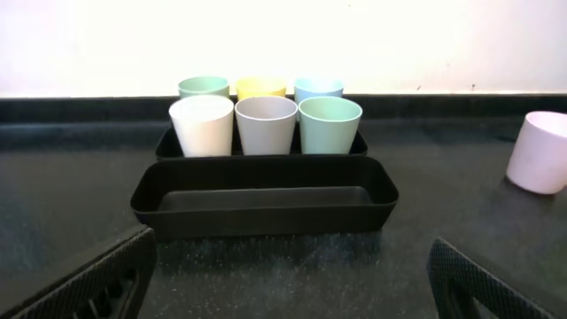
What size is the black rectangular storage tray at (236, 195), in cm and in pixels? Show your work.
Physical size: about 27.8 cm
Opposite edges: (131, 200), (396, 189)
Apparent size = sqrt((396 - 131)^2 + (200 - 189)^2) = 265 px
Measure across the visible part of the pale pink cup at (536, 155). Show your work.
Physical size: about 10.7 cm
Opposite edges: (536, 112), (536, 192)
Apparent size = 192 - 112 = 80 px
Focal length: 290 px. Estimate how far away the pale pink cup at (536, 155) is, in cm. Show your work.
Distance = focal length * physical size / apparent size = 290 * 10.7 / 80 = 38.8 cm
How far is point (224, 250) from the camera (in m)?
0.29
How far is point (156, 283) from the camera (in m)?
0.25
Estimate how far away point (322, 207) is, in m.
0.28
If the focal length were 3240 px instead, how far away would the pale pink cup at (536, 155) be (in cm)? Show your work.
Distance = focal length * physical size / apparent size = 3240 * 10.7 / 80 = 433.4 cm
